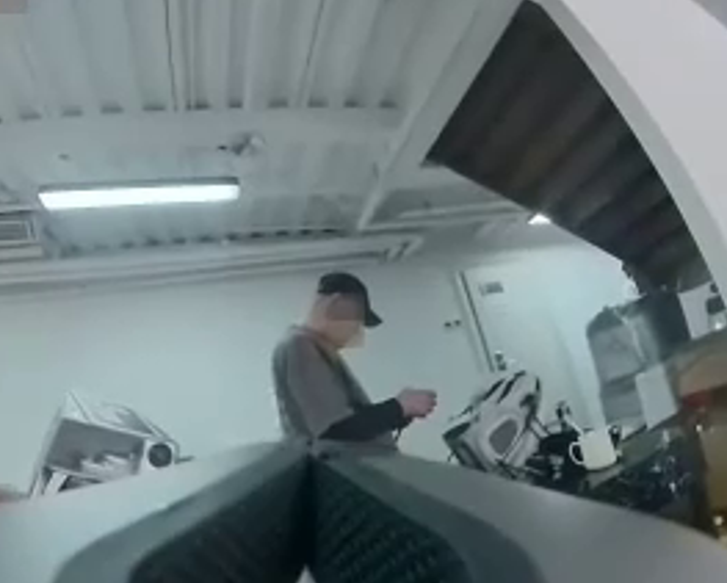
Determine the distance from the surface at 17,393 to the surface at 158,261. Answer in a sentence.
The segment joining the surface at 17,393 and the surface at 158,261 has a length of 4.9 ft.
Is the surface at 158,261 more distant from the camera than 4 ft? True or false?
True.
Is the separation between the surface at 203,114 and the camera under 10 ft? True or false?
True.
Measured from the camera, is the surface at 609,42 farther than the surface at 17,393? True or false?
False.
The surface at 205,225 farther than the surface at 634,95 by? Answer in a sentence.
Measured from the camera, the surface at 205,225 sits behind the surface at 634,95 by 6.4 ft.
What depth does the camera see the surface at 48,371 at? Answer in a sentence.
The distance from the camera to the surface at 48,371 is 8.6 ft.
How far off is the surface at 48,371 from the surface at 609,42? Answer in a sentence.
Between the surface at 609,42 and the surface at 48,371, the distance is 12.6 ft.
